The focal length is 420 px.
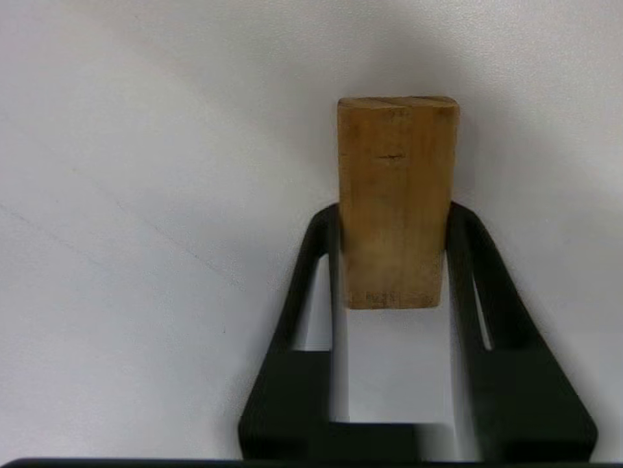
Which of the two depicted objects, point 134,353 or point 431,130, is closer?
point 431,130

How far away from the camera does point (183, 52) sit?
0.490 ft

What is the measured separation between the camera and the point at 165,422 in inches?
8.87

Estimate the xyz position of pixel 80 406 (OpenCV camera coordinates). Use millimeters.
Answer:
(-115, 87, 220)

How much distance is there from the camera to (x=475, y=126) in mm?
152

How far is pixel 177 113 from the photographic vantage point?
0.516 feet

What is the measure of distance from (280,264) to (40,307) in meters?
0.109

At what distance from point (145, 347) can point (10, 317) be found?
5.8 cm

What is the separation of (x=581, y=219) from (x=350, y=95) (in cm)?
10.9

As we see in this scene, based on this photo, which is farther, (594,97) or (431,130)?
(594,97)

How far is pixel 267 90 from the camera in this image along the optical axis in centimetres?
15.4

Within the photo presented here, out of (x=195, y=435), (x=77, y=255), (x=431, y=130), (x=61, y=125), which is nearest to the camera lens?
(x=431, y=130)

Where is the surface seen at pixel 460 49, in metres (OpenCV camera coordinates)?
(0.052, -0.064, 0.142)

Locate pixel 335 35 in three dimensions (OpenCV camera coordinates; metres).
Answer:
(0.009, -0.068, 0.144)

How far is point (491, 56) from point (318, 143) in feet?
0.226

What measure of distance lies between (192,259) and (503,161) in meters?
0.132

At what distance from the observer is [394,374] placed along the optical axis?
0.198 metres

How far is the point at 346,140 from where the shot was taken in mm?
118

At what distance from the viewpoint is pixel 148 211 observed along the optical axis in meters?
0.173

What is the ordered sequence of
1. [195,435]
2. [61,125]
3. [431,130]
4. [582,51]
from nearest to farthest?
[431,130] → [582,51] → [61,125] → [195,435]

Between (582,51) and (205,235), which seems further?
(205,235)

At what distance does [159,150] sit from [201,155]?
1.5cm

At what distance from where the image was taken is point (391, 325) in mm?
186
